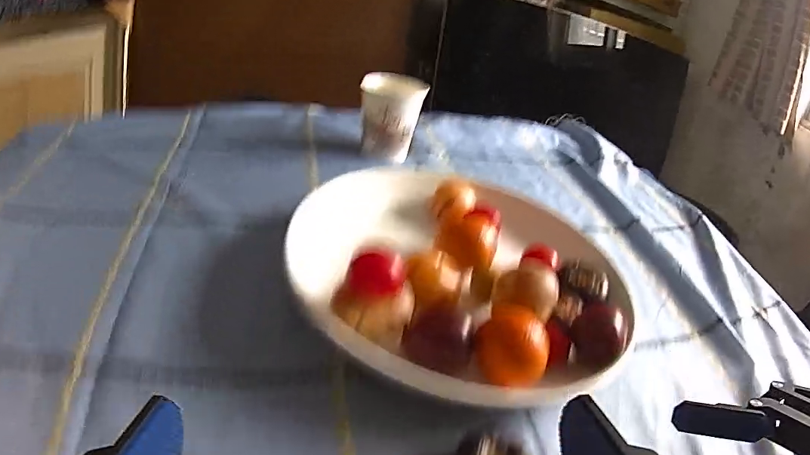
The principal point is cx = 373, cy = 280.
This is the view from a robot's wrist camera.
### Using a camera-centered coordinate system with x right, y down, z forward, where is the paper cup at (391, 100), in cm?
(2.2, -17.7, 45.6)

